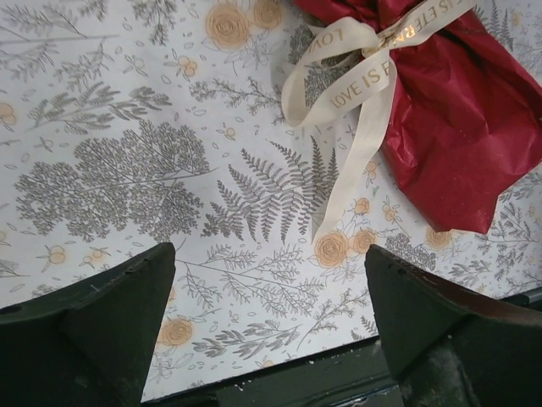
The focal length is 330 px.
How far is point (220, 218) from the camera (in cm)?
31.0
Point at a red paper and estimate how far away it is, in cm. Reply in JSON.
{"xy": [463, 136], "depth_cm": 28.0}
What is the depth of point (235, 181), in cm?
31.1
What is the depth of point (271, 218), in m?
0.326
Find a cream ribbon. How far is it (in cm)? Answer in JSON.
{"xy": [367, 84], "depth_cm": 24.2}
